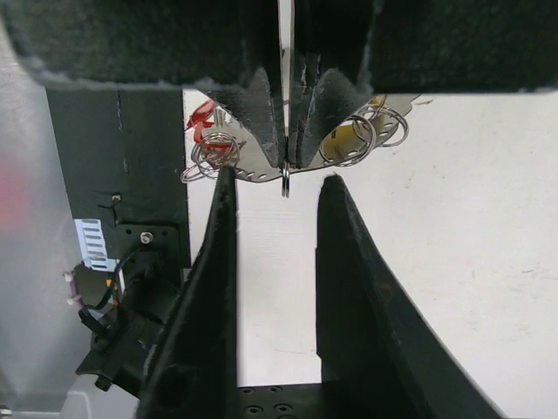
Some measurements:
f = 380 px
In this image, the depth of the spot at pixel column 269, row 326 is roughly 47.8 cm.
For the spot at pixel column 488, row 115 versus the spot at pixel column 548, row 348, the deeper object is the spot at pixel column 548, row 348.
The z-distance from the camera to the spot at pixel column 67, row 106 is 36.1 cm.
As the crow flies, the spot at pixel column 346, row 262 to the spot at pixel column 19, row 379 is 63.0 cm.
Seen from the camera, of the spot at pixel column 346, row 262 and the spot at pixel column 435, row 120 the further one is the spot at pixel column 435, row 120.
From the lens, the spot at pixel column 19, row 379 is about 54.9 cm away.
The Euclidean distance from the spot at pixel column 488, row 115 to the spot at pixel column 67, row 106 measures 40.7 cm.
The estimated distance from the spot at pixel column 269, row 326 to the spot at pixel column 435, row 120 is 30.7 cm.
